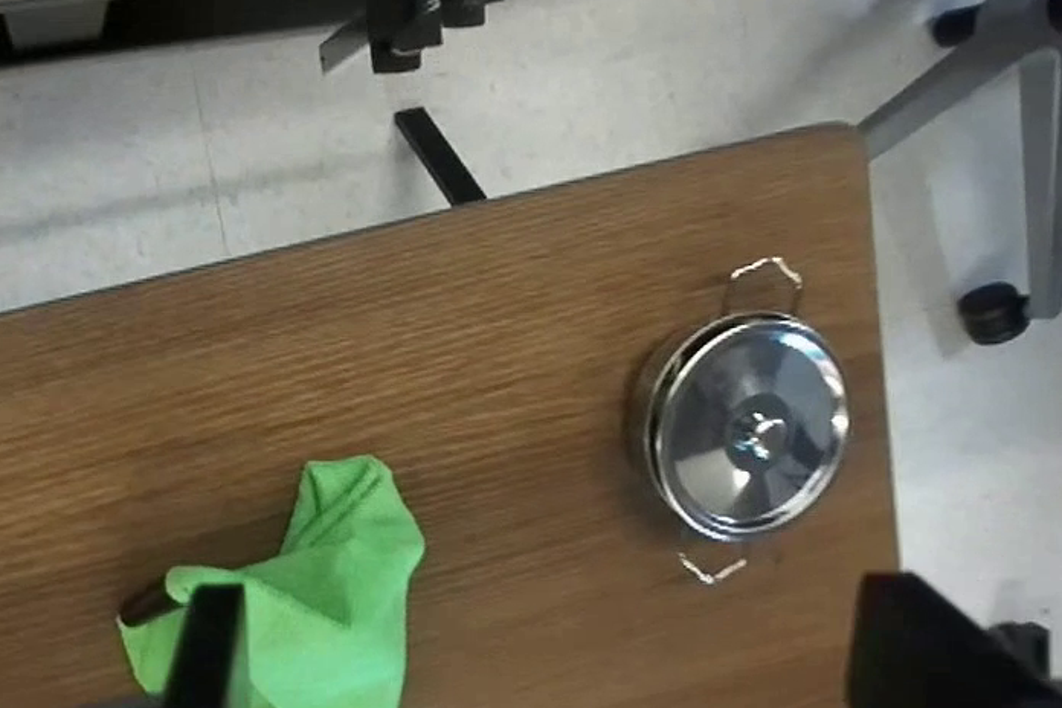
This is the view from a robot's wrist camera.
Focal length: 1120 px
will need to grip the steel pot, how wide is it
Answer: 9.3 centimetres
